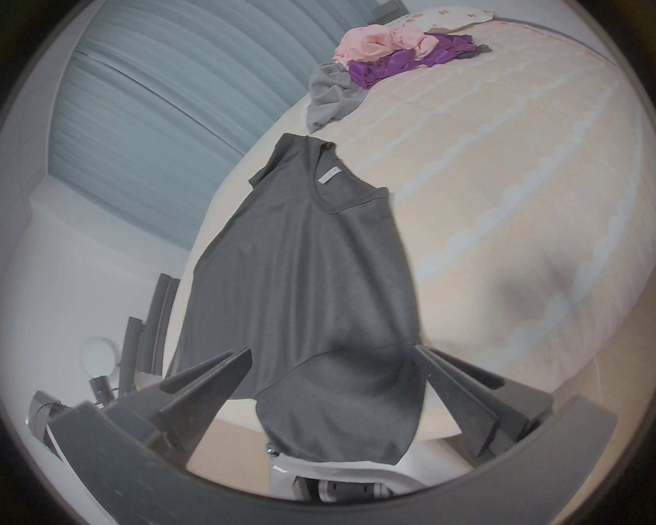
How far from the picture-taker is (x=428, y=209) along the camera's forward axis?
0.14 m

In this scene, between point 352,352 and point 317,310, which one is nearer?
point 352,352

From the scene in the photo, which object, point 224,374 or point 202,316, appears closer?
point 224,374

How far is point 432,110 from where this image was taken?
0.17m

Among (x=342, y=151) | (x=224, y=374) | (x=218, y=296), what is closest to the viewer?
(x=224, y=374)

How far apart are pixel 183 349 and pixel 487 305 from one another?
0.62m

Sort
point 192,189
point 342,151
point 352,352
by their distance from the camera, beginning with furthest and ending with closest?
point 192,189 → point 342,151 → point 352,352

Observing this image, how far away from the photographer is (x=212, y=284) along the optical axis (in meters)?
0.38

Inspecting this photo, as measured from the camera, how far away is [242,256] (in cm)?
31.7

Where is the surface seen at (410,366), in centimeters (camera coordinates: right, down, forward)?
(5.3, 6.8, 9.8)

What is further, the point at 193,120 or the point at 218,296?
the point at 193,120

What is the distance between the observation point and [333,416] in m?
0.11

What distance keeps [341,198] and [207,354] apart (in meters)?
0.36

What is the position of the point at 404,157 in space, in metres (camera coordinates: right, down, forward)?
(0.084, -0.115, 0.171)

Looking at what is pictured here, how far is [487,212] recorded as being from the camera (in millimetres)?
101

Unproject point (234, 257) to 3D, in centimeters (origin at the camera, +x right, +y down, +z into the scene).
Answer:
(-19.6, -0.9, 34.2)

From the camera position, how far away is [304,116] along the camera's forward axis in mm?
529

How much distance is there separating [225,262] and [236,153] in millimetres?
1511

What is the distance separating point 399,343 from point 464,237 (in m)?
0.09

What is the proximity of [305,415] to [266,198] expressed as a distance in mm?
368

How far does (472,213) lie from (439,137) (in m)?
0.11

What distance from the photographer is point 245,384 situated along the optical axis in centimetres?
18.0

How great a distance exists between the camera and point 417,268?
0.409ft
